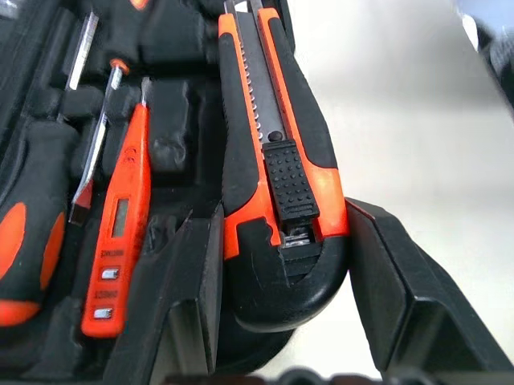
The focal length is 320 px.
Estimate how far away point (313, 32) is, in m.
0.206
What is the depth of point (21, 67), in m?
0.164
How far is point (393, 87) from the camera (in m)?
0.181
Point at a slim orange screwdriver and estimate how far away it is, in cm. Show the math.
Location: (127, 200)
Endpoints: (104, 204), (147, 212)
Apparent size = √((147 − 104)² + (212 − 204)²) = 44 px
True size ≈ 1.8 cm
Depth = focal length × true size ÷ apparent size = 320 × 1.8 ÷ 44 = 13.1 cm
